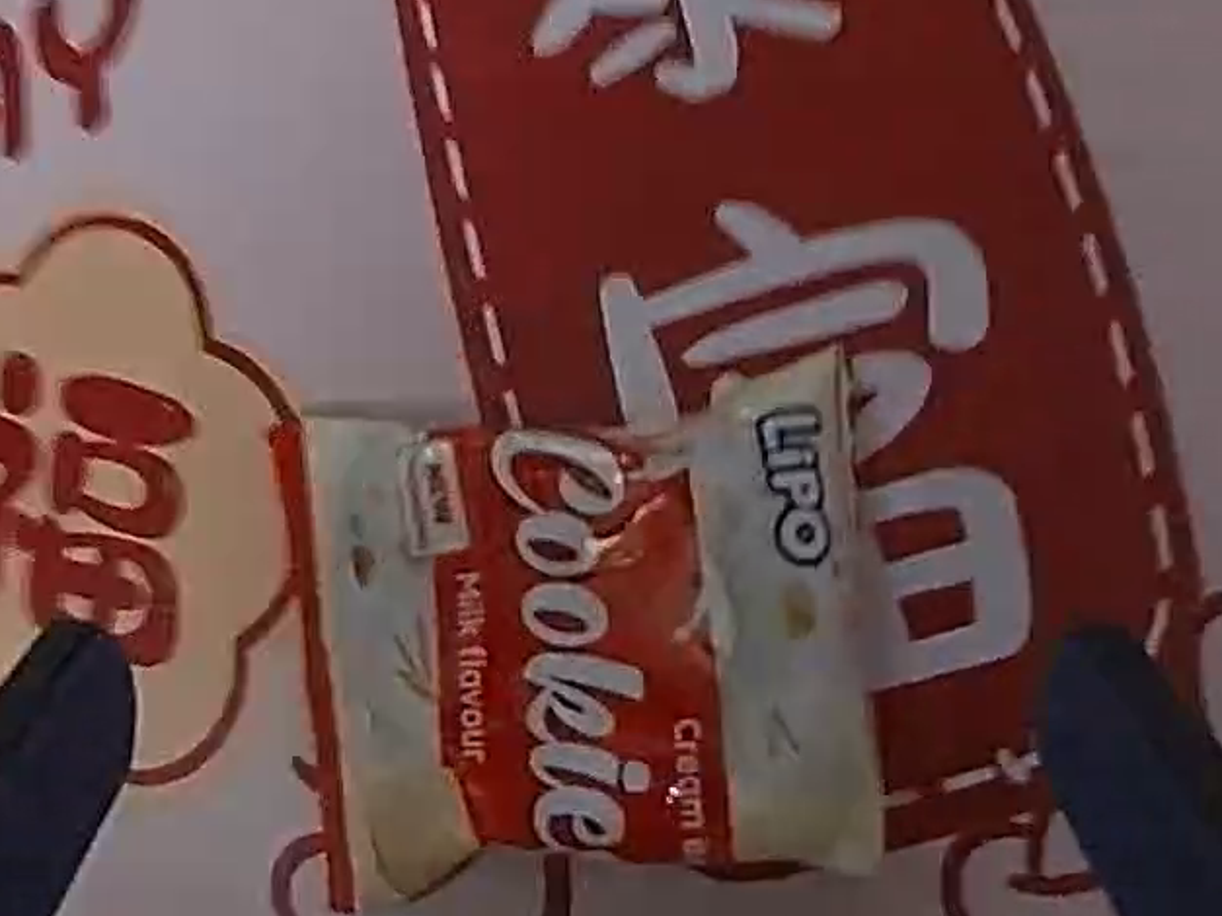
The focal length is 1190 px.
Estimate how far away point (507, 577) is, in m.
0.144
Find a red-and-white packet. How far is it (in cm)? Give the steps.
Position in the image: (564, 640)
Opposite edges: (567, 431), (620, 859)
Size in pixels = √((620 − 567)² + (859 − 431)²) = 431 px
Real size ≈ 5.3 cm
Distance = focal length × real size ÷ size in pixels = 1190 × 5.3 ÷ 431 = 14.6 cm
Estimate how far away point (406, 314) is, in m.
0.173
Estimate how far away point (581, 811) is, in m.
0.132
